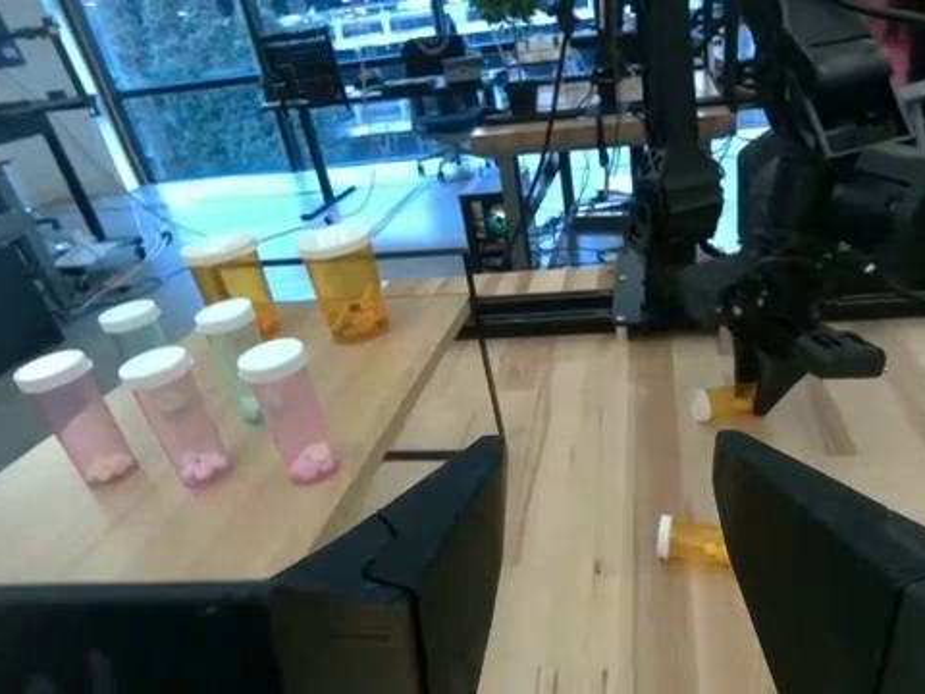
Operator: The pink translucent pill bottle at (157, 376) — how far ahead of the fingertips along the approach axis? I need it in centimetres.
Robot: That'd be 13.9 cm.
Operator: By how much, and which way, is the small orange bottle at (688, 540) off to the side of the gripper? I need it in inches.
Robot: 3.0 in right.
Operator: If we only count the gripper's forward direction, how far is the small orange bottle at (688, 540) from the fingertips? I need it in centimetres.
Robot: 23.3 cm.
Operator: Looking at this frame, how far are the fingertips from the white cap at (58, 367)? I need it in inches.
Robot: Distance is 10.9 in.
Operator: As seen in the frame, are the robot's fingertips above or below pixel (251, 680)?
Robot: The robot's fingertips appear above pixel (251, 680) in the frame.
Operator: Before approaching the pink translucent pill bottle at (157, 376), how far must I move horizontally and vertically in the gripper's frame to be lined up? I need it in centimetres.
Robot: It's 17.3 cm left and 4.1 cm down in the gripper's frame.
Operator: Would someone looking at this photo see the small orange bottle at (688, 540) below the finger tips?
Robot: Yes.
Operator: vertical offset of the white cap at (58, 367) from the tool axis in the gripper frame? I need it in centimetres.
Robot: For the arm to point straight at the white cap at (58, 367), its up/down shift in the end effector's frame is 4.2 cm down.
